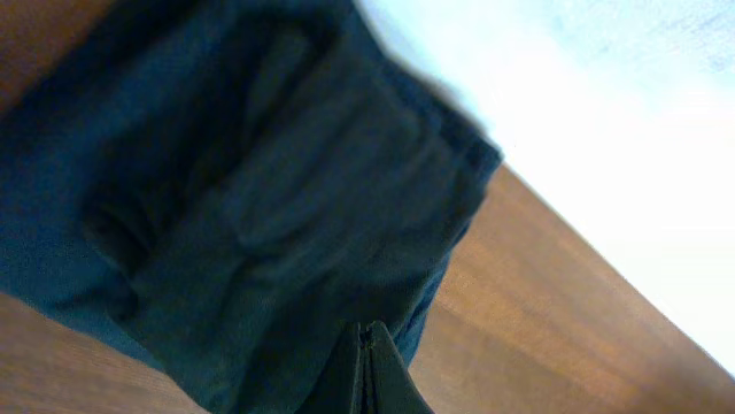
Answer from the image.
Question: Need the camera-distance difference: the point at [612, 324] minus the point at [149, 242]. Tell me briefly.
Answer: Roughly 0.272 metres.

Question: So which is further, the point at [387, 303] or the point at [546, 213]? Tell me briefly.
Answer: Probably the point at [546, 213].

Question: camera distance: the point at [378, 135] less than the point at [583, 212]? Return a boolean.
Answer: True

Question: Please give distance of the point at [612, 324] from the point at [583, 212]. Tell me briefly.
Answer: Best guess: 0.177 metres.

Question: So how far away from us is the point at [654, 40] in this picture? Tell me briefly.
Answer: I'd say 0.193 metres.

